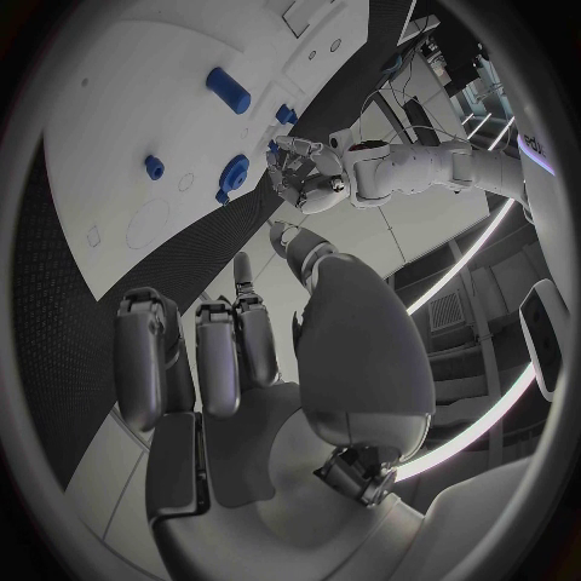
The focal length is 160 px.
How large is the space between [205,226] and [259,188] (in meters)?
0.220

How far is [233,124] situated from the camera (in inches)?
6.24

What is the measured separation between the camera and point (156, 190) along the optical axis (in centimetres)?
13.5

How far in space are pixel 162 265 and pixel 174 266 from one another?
62 millimetres

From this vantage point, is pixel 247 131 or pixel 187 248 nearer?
pixel 247 131

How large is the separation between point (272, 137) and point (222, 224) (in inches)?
9.67

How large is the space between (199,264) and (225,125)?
0.410m

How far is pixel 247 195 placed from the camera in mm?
432

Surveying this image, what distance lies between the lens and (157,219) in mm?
170

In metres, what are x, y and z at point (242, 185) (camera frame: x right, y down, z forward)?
(-0.100, -0.194, 0.341)

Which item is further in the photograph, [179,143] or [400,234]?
[400,234]

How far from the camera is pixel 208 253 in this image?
507mm

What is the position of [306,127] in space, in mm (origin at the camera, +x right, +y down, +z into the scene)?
(58, -362, 366)

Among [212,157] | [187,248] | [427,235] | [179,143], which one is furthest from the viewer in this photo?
[427,235]

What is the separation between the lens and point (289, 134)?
0.329 m

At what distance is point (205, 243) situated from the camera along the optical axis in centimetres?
41.8

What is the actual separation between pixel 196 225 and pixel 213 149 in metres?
0.166

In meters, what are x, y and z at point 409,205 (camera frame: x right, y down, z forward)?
(1.067, -0.588, 1.095)

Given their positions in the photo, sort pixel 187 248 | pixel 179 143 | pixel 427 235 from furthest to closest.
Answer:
pixel 427 235, pixel 187 248, pixel 179 143

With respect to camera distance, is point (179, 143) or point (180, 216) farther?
point (180, 216)

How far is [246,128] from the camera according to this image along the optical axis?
0.187 metres

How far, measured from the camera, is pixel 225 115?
0.138 metres

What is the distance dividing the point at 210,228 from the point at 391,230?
5.013 feet
